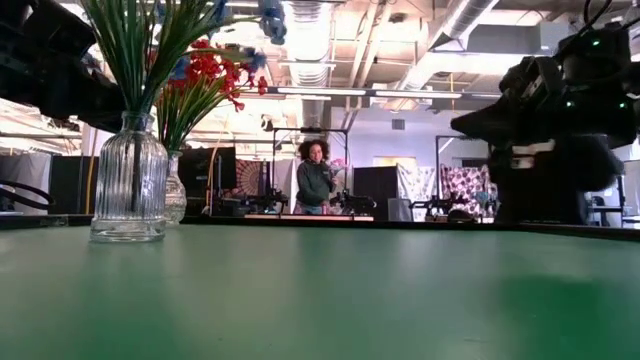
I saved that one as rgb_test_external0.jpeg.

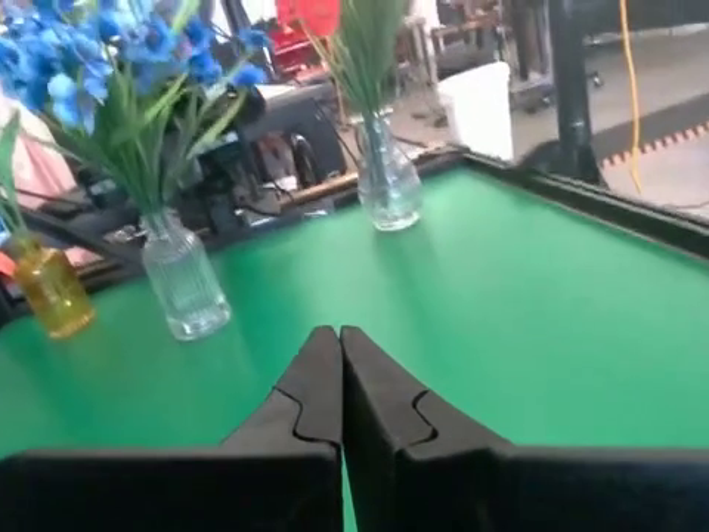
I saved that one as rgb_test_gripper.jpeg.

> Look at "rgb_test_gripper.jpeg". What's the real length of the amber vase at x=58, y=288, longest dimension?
12.9cm
